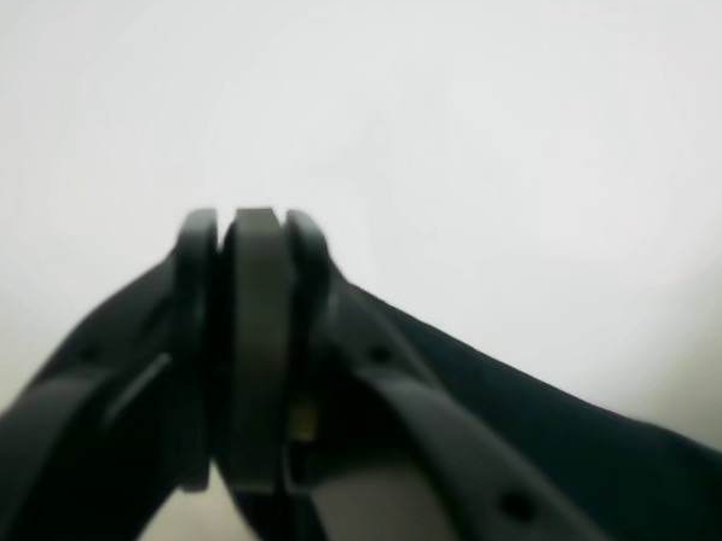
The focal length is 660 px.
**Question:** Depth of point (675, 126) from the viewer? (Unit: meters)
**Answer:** 0.562 m

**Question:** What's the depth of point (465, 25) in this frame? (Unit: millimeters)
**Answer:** 498 mm

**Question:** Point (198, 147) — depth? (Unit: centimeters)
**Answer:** 51.1 cm

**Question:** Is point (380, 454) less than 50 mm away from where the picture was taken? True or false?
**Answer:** false

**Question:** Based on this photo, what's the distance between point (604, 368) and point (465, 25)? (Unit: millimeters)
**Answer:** 361 mm

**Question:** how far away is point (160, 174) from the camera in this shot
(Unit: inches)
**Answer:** 20.4 in

